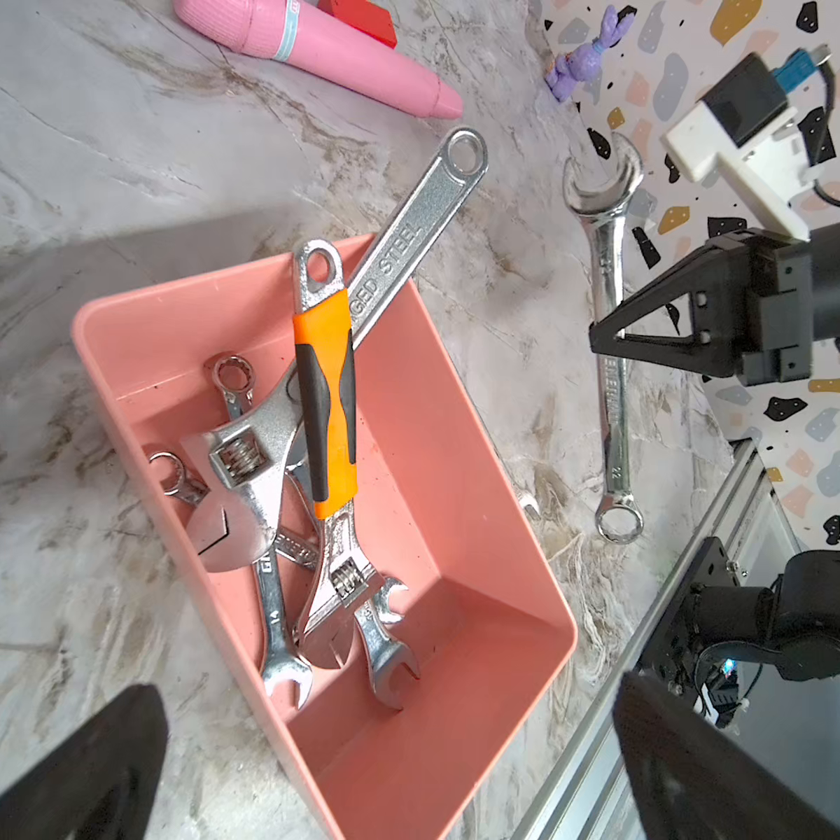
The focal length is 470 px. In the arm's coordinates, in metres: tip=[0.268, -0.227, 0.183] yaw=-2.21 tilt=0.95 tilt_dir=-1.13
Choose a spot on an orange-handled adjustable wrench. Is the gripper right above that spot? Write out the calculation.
Orange-handled adjustable wrench: at (325, 409)
Going straight down, the gripper lands at: (254, 661)
Gap right in the image: about 0.026 m
Gap up in the image: about 0.096 m
Image right, in the arm's axes = (cos(yaw), sin(yaw)) = (cos(-2.21), sin(-2.21)) = (-0.597, -0.803)
Image up, in the arm's axes = (-sin(yaw), cos(yaw)) = (0.803, -0.597)
Move = gap right * image right + gap up * image up = 0.026 * (-0.597, -0.803) + 0.096 * (0.803, -0.597) = (0.062, -0.078) m
Target = tip + move = (0.268, -0.227) + (0.062, -0.078) = (0.330, -0.305) m
Length of the move = sqrt(0.062^2 + (-0.078)^2) = 0.100 m
Lined up (within 0.02 m)? 0.100 >= 0.02, so no
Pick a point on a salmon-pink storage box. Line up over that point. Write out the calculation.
Salmon-pink storage box: at (454, 653)
Going straight down, the gripper lands at: (254, 661)
Gap right in the image: about 0.147 m
Gap up in the image: about -0.009 m
Image right, in the arm's axes = (cos(yaw), sin(yaw)) = (cos(-2.21), sin(-2.21)) = (-0.597, -0.803)
Image up, in the arm's axes = (-sin(yaw), cos(yaw)) = (0.803, -0.597)
Move = gap right * image right + gap up * image up = 0.147 * (-0.597, -0.803) + (-0.009) * (0.803, -0.597) = (-0.095, -0.113) m
Target = tip + move = (0.268, -0.227) + (-0.095, -0.113) = (0.173, -0.340) m
Length of the move = sqrt((-0.095)^2 + (-0.113)^2) = 0.148 m
Lined up before moving (within 0.02 m)? 0.148 >= 0.02, so no
